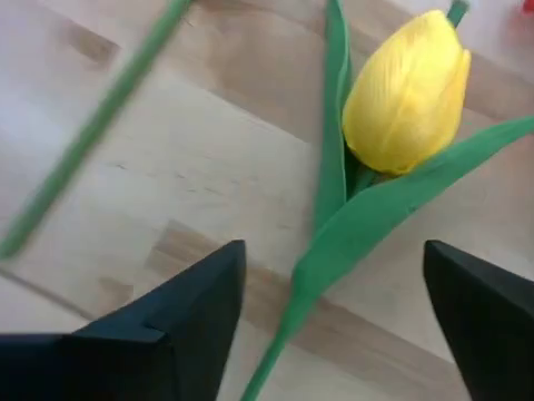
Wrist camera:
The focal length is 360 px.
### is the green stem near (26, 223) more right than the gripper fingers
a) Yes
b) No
b

